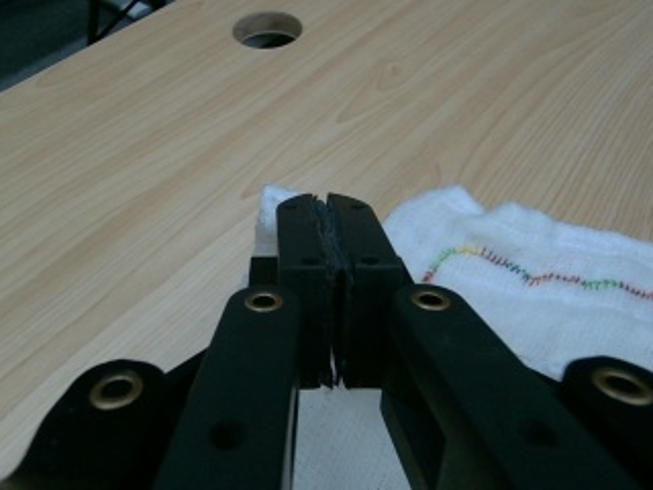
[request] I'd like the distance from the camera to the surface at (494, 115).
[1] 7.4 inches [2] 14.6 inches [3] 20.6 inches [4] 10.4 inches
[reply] 4
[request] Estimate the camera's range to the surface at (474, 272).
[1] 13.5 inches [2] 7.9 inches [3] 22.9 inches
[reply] 2
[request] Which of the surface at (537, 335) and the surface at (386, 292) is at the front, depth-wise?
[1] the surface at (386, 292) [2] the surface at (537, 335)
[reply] 1
